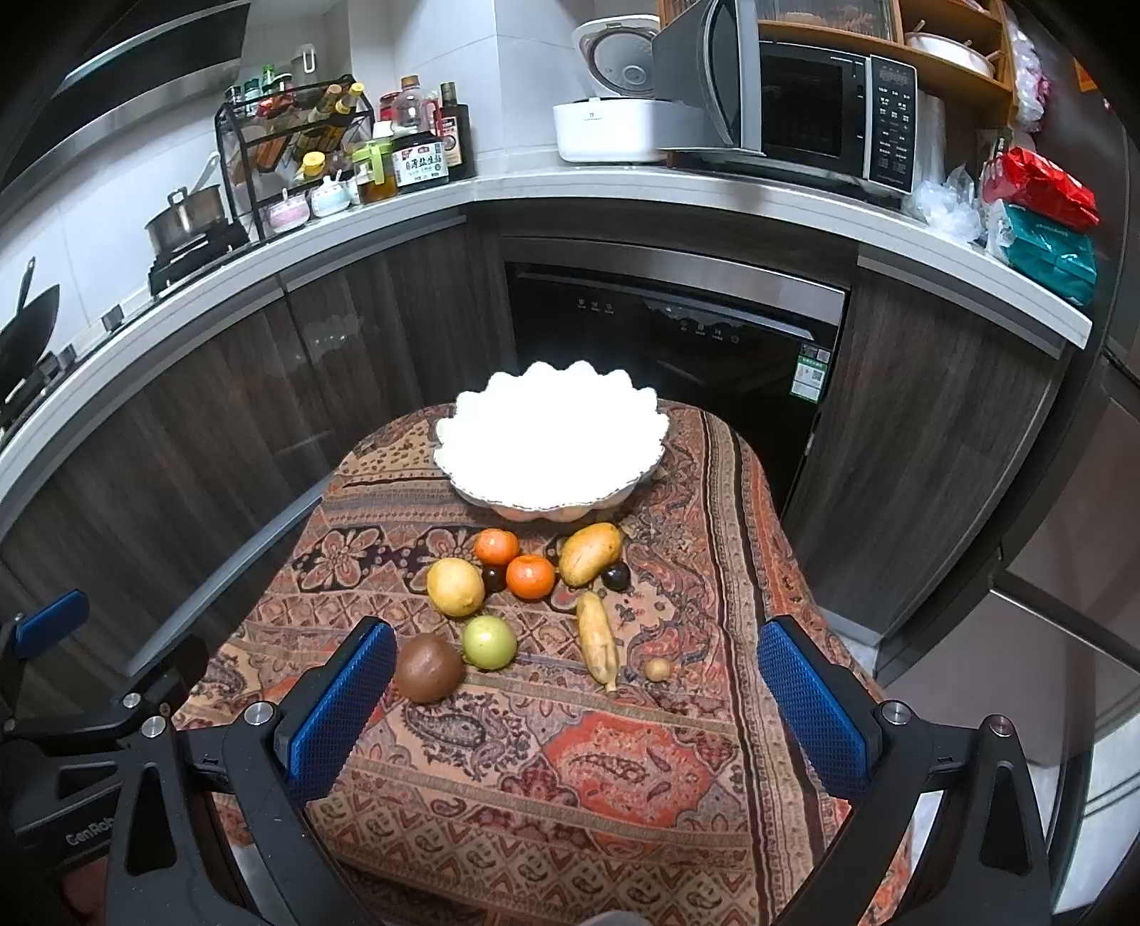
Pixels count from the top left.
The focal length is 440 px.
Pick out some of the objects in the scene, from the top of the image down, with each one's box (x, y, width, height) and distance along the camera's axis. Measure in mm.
white scalloped bowl: [434, 361, 234, 162], 594 mm
brown round fruit: [473, 529, 47, 37], 435 mm
yellow banana: [576, 591, 43, 101], 361 mm
green apple: [462, 615, 55, 55], 355 mm
brown round fruit: [395, 633, 69, 71], 331 mm
brown round fruit: [643, 657, 30, 25], 347 mm

